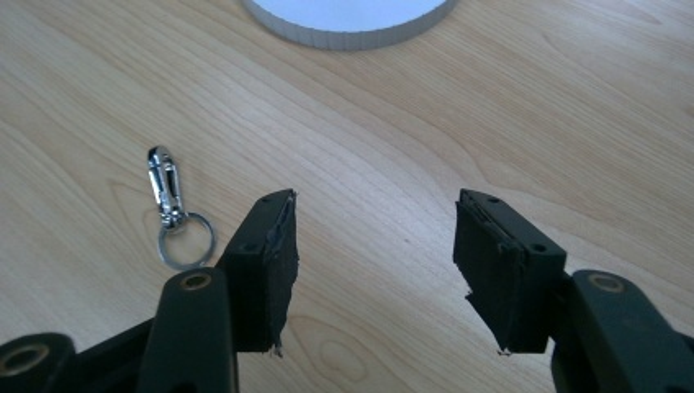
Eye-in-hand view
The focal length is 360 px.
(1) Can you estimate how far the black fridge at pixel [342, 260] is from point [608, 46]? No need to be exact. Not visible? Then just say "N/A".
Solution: N/A
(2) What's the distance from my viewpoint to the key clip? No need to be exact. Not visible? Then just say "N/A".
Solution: Roughly 188 mm.
